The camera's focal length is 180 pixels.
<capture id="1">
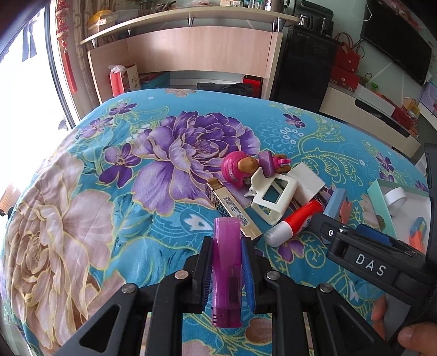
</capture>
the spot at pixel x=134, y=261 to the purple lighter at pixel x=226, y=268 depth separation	37 mm
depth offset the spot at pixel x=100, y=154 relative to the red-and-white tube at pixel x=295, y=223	67 mm
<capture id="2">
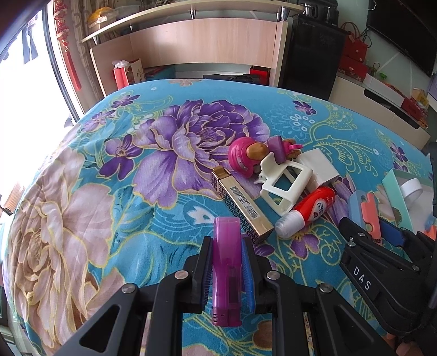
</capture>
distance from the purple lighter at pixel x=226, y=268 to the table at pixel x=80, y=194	201 mm
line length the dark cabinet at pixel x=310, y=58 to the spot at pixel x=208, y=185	1185 mm
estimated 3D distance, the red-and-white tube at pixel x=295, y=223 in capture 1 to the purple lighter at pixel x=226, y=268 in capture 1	90 mm
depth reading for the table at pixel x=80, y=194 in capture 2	173 mm
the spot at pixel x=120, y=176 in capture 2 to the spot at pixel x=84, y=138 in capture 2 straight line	145 mm
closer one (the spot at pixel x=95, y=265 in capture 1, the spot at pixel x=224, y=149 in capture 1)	The spot at pixel x=95, y=265 in capture 1
